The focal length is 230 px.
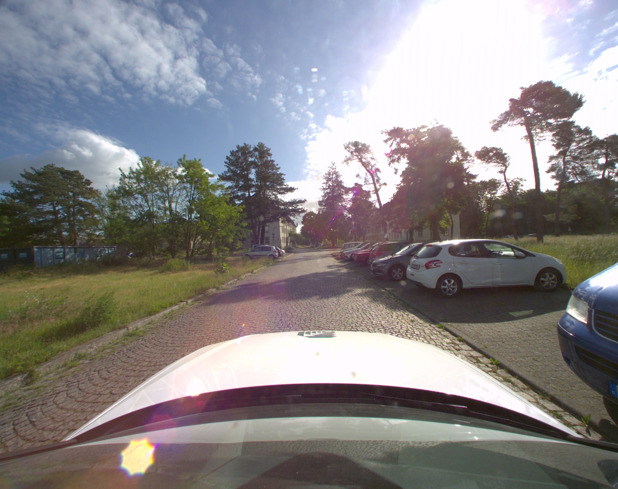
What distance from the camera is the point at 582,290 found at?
6.96 feet

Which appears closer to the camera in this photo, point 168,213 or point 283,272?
point 283,272

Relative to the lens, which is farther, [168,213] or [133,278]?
[168,213]

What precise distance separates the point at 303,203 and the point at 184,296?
4013cm

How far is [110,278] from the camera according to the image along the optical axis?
12.3 metres

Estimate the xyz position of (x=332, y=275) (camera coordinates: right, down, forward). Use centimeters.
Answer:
(91, 148, 1072)

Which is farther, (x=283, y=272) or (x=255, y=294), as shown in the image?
(x=283, y=272)

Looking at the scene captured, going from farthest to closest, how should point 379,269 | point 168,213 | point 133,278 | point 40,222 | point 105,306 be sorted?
1. point 40,222
2. point 168,213
3. point 133,278
4. point 379,269
5. point 105,306

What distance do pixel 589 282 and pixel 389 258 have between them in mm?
6971

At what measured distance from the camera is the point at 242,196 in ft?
140

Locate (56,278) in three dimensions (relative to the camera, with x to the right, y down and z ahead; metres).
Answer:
(-14.11, 1.92, 12.70)

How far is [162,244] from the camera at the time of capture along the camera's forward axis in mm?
22409

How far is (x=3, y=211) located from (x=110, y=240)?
48.2 feet

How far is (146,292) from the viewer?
707 cm

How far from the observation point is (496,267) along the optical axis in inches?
238

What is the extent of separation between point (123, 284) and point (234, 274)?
14.1 feet

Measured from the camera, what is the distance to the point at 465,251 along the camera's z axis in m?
6.09

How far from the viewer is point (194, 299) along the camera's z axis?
710 cm

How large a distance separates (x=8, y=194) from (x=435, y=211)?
66.0 meters

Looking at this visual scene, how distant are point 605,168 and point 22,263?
70.2m

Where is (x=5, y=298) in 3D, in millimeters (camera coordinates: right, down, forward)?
(-10361, 1846, 7787)

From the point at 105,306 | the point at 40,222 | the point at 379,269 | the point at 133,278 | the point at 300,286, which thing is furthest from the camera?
the point at 40,222

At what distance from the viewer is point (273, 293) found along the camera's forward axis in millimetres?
7243
